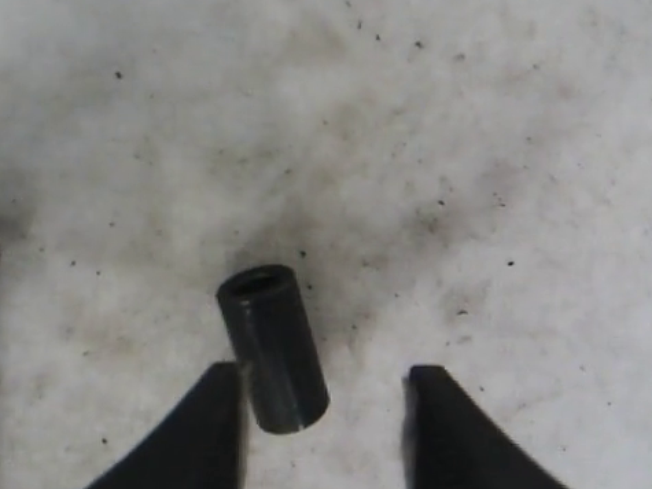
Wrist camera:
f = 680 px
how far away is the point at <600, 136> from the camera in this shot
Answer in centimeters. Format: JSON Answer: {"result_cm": 17.5}
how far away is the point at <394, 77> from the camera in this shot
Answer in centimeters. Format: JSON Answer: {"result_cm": 15.2}
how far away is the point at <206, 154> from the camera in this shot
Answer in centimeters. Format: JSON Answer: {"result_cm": 14.3}
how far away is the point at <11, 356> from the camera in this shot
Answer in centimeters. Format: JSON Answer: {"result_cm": 14.2}
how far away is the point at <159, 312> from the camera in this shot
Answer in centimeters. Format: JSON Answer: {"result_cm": 15.0}
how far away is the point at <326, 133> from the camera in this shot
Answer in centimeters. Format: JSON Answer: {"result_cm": 15.1}
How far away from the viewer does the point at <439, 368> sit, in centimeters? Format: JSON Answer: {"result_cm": 11.0}
